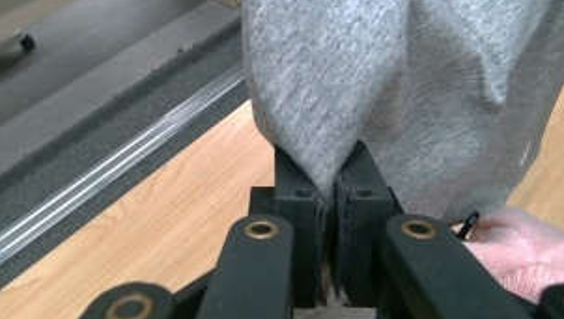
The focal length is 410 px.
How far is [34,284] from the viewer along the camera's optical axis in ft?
1.19

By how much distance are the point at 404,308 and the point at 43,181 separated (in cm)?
131.1

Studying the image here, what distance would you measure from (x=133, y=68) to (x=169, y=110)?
0.924 ft

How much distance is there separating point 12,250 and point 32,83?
669 millimetres

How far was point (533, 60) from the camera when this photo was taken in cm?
17.1

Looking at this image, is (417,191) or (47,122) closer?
(417,191)

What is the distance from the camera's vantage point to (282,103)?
0.300 feet

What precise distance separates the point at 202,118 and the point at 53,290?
37.51 inches

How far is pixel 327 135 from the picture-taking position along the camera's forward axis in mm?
94

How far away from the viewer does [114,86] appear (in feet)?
4.56

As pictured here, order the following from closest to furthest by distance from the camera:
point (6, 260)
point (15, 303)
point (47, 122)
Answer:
point (15, 303), point (6, 260), point (47, 122)

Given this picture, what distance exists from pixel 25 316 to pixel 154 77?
115.8 centimetres

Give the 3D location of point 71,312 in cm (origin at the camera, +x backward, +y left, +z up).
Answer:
(-34.7, 17.9, -13.1)

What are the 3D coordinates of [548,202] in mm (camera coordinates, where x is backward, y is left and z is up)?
(-377, -246, -39)

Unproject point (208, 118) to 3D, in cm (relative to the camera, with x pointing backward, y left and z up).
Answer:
(-127.6, 23.3, 13.1)

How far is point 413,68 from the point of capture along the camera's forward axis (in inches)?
4.85

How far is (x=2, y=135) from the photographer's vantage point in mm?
1288

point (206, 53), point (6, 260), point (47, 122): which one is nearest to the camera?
point (6, 260)

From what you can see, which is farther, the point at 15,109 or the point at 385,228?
the point at 15,109

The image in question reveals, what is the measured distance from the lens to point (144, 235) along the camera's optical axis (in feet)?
1.27

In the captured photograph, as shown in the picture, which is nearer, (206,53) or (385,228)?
(385,228)

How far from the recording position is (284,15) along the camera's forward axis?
0.292 feet

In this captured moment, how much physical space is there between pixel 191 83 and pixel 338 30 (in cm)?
134.1
